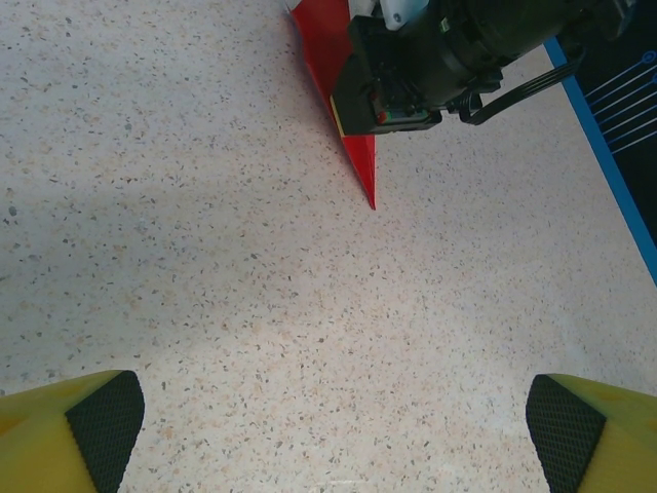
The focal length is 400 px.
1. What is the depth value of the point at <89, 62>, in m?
0.26 metres
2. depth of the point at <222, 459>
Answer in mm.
223 millimetres
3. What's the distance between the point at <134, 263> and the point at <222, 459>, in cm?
12 centimetres
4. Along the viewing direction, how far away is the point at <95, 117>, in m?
0.25 metres
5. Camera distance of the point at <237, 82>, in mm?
318 millimetres
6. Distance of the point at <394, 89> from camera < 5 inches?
no
